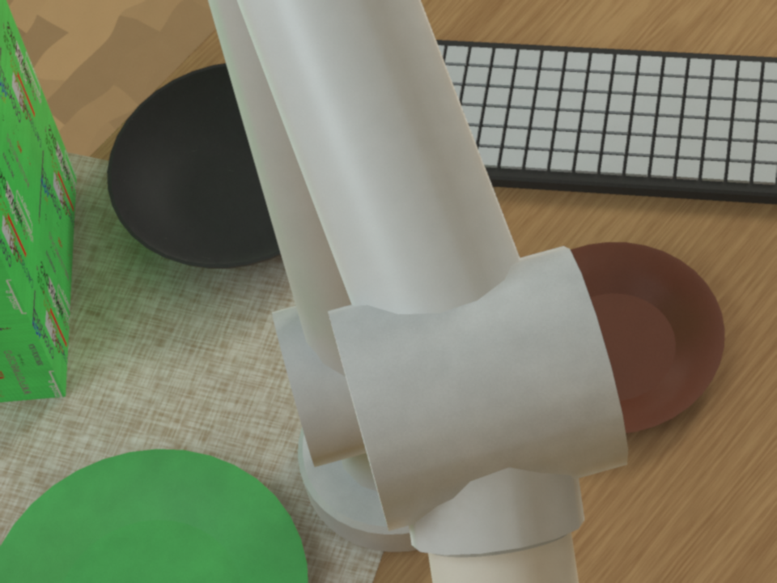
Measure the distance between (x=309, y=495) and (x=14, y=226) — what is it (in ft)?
0.911

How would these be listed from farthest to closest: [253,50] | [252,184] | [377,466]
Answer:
[252,184]
[253,50]
[377,466]

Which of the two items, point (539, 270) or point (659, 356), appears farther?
point (659, 356)

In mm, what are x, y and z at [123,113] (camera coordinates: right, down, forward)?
(-296, -198, 2728)

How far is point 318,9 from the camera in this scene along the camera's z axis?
3.700 feet

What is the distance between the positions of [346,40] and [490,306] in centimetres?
14.0

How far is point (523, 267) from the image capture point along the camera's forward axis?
3.708 feet

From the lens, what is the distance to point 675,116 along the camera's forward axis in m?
1.861

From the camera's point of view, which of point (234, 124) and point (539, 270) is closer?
point (539, 270)

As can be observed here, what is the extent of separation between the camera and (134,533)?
1.736 meters

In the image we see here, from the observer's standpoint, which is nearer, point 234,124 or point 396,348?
point 396,348

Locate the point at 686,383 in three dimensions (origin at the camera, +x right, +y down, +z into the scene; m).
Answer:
(0.212, 0.065, 1.737)

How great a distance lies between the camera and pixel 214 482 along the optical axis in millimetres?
1737

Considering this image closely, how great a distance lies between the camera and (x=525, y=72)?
1.898 metres

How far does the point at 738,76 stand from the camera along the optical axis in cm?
187.4

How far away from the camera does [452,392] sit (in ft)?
3.599

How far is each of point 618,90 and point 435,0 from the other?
0.185m

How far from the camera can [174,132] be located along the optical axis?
1.907m

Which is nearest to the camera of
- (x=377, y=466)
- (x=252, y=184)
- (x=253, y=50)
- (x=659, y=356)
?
(x=377, y=466)

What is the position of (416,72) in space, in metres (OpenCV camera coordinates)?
(0.013, -0.101, 1.132)

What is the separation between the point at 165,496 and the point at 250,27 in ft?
2.128

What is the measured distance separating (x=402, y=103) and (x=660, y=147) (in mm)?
747

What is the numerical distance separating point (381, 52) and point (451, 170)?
0.207ft
